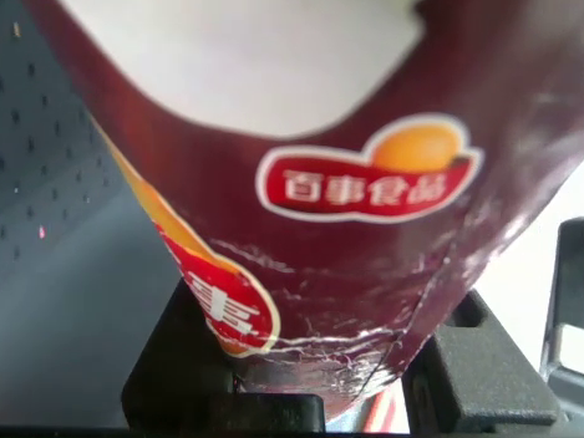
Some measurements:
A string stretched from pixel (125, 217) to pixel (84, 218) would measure 3.6cm.
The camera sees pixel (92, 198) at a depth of 37.1cm.
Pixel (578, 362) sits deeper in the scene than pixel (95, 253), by 6.8cm.
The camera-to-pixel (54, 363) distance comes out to 27.6cm.
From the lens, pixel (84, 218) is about 36.7cm away.
